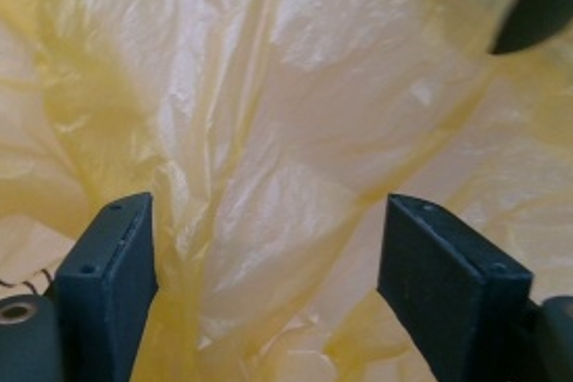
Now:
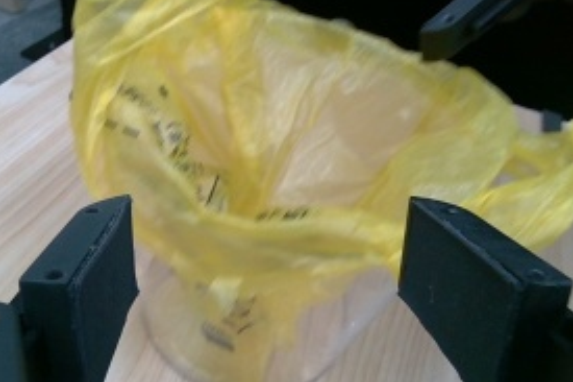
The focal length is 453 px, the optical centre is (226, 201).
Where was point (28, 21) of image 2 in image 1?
out of view
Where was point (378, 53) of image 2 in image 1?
out of view
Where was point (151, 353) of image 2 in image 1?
out of view
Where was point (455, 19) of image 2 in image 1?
moved
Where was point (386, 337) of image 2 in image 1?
out of view
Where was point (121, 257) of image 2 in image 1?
on the gripper
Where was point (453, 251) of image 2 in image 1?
on the gripper
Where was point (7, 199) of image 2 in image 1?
out of view
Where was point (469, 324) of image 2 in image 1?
on the gripper
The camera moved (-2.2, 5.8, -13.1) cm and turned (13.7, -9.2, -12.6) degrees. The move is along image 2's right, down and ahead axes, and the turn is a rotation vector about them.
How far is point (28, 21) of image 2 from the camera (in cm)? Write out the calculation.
Same point in image 1: out of view, so can't triangulate
Depth by eye ≈ 174.7 cm
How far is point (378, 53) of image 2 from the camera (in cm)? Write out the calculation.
Same point in image 1: out of view, so can't triangulate
Depth by eye ≈ 23.8 cm
